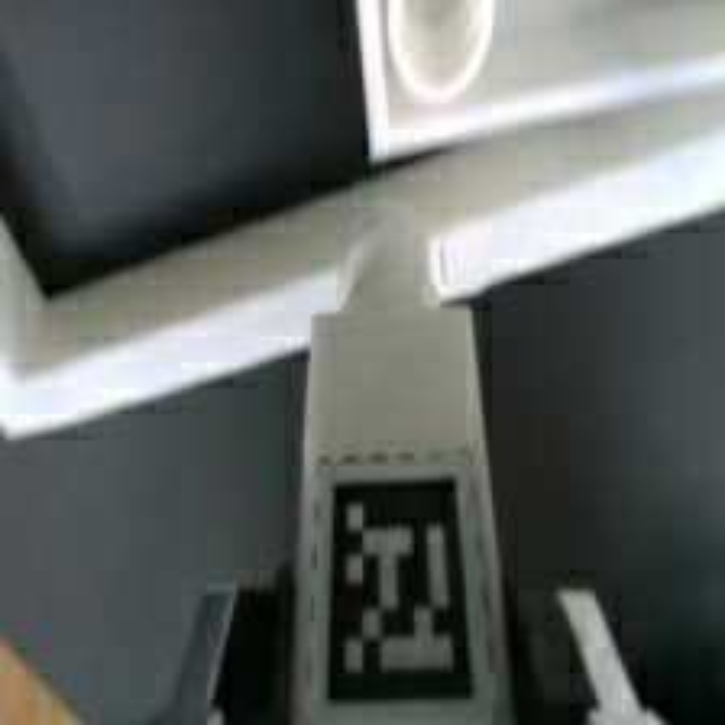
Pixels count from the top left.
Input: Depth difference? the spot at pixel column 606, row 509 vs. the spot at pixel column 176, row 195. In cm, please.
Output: The spot at pixel column 606, row 509 is farther from the camera than the spot at pixel column 176, row 195 by 9.6 centimeters.
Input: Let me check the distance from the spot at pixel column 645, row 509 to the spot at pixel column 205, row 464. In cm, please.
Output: Going straight from the spot at pixel column 645, row 509 to the spot at pixel column 205, row 464 covers 26.6 centimeters.
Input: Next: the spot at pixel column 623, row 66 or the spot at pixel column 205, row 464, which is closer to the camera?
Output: Of the spot at pixel column 205, row 464 and the spot at pixel column 623, row 66, the one nearer the lens is the spot at pixel column 623, row 66.
